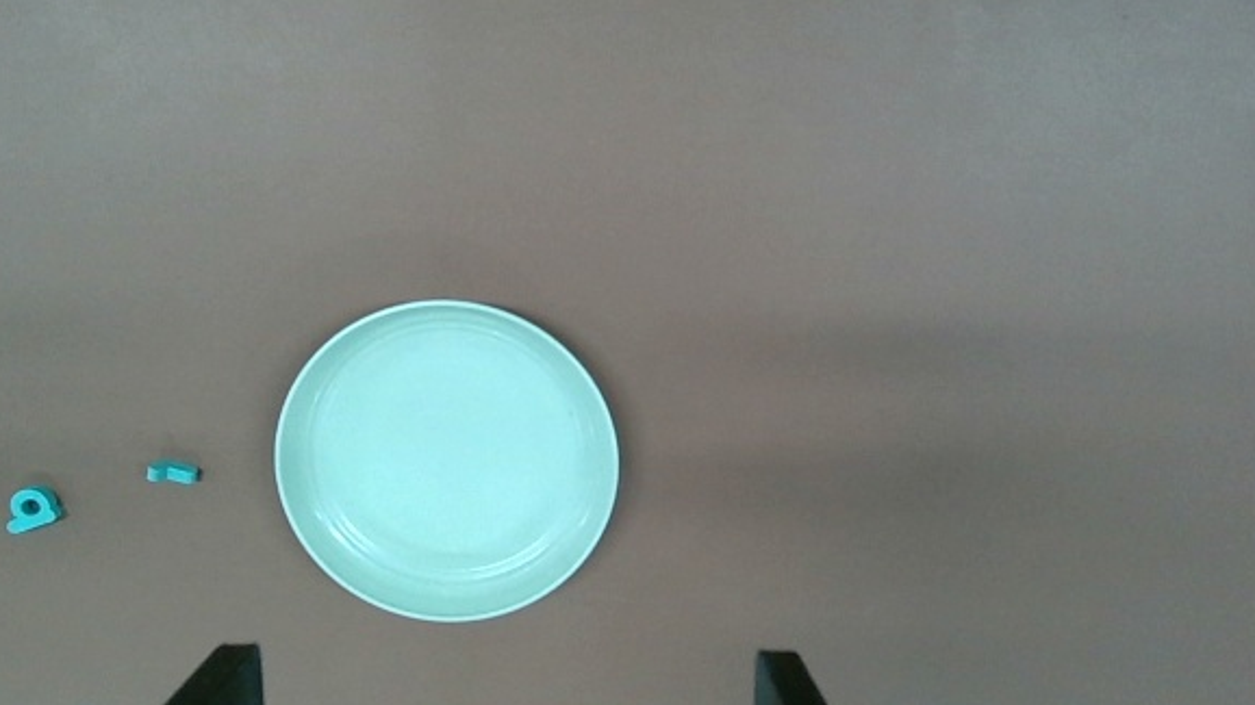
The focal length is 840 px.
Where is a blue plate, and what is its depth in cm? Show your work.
Position in the image: (448, 452)
Opposite edges: (276, 462), (617, 462)
Apparent size = 617 - 276 = 341 px
Physical size ≈ 19.7 cm
Depth = focal length × physical size / apparent size = 840 × 19.7 / 341 = 48.5 cm
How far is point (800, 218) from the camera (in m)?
0.478
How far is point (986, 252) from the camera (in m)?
0.484
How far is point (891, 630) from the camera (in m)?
0.539
